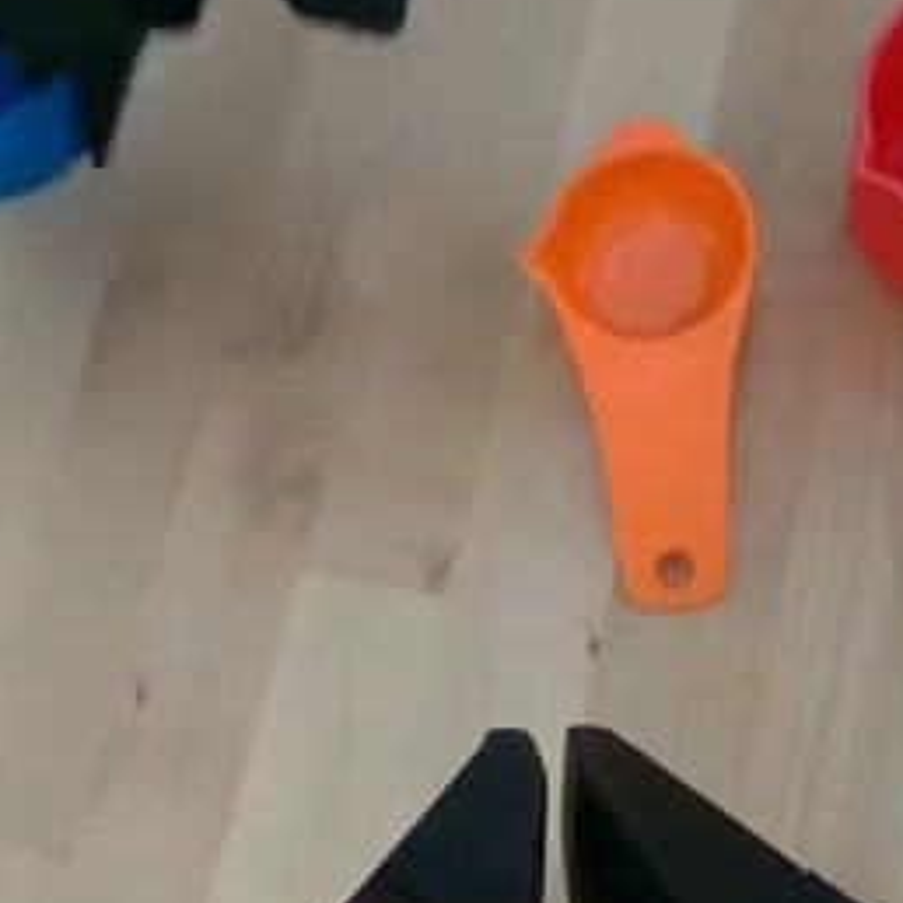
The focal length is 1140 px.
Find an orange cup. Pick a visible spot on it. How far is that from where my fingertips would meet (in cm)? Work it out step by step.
Where the fingertips would meet: pixel (559, 785), depth ≈ 11.0 cm
Orange cup: pixel (642, 253), depth ≈ 35.0 cm
Ahead = object depth - fingertip depth = 35.0 - 11.0 = 24.0 cm
Right of the fingertips ≈ 4.8 cm
Down from the fingertips ≈ -12.2 cm
Total distance = √(ahead² + right² + down²) = √(24.0² + 4.8² + (-12.2)²) = 27.3 cm
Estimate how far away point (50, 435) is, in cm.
38.3
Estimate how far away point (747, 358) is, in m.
0.344
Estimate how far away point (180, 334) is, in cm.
38.3
